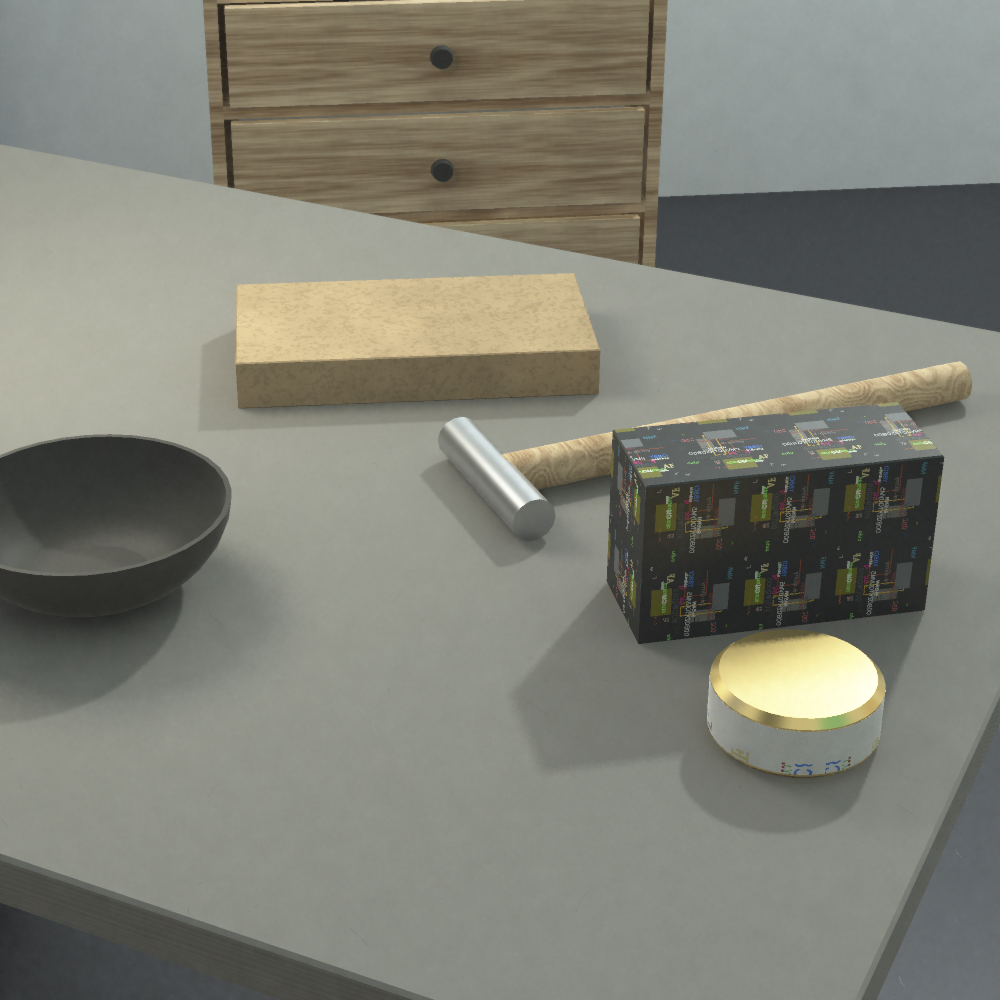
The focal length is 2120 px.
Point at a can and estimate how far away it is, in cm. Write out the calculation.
Location: (795, 703)
Opposite edges: (708, 693), (882, 714)
Span in the image = √((882 − 708)² + (714 − 693)²) = 175 px
True span ≈ 8.3 cm
Depth = focal length × true span / span in the image = 2120 × 8.3 / 175 = 100.5 cm
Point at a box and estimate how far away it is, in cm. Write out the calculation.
Location: (771, 521)
Opposite edges: (608, 538), (937, 506)
Span in the image = √((937 − 608)² + (538 − 506)²) = 331 px
True span ≈ 17.5 cm
Depth = focal length × true span / span in the image = 2120 × 17.5 / 331 = 112.1 cm
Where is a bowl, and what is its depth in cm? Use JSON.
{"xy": [105, 522], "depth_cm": 120.1}
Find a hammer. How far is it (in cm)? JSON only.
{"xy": [592, 454], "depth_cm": 125.2}
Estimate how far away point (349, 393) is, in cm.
134.8
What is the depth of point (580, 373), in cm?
135.8
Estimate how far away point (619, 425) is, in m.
1.330
